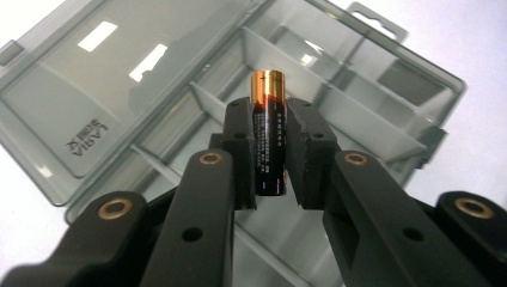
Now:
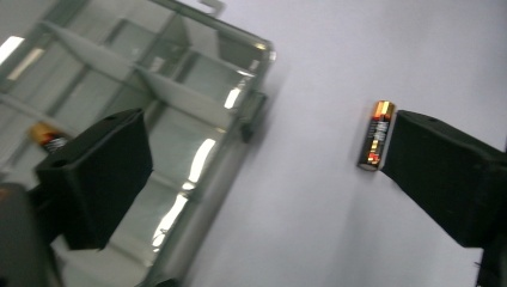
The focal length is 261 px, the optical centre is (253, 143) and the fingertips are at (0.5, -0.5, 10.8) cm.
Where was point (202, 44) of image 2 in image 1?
[365, 66]
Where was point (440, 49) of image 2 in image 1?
out of view
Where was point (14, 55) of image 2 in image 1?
[212, 52]
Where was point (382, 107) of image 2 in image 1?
out of view
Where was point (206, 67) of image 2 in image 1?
[361, 87]
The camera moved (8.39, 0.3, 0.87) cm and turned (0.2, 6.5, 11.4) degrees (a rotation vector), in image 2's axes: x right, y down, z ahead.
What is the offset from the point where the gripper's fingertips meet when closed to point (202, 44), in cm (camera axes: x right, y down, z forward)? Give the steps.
Match in image 1: (365, 66)
Lens distortion: small
With the camera's turn undone = (365, 66) rotated by (-0.2, -6.5, -11.4) degrees = (315, 53)
Disparity in x = 315 - 202 = 113 px
Pixels from centre = 315 - 253 = 62 px
Depth = (focal length * move right - pixels from centre * move ahead) / disparity = (261 * 8.39 - 62 * 0.87) / 113 = (2189.79 - 53.94) / 113 = 2135.85 / 113 = 18.9 cm
Right of the camera = (x - centre x) * depth / focal length = (202 - 253) * 18.9 / 261 = -3.7 cm
Down from the camera = (y - centre y) * depth / focal length = (44 - 143) * 18.9 / 261 = -7.2 cm
Offset = (right, down, depth) - fingertips = (-3.7, -7.2, 18.9) - (0.5, -0.5, 10.8) = (-4.2, -6.7, 8.1) cm
Between the fingers? no
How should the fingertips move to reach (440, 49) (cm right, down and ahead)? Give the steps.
Match in image 1: out of view, so can't triangulate
Estimated depth: about 21.1 cm
Right of the camera: about 15.3 cm
Down from the camera: about -7.7 cm
Offset = (right, down, depth) - fingertips = (15.3, -7.7, 21.1) - (0.5, -0.5, 10.8) = (14.8, -7.2, 10.3) cm
Between the fingers? no
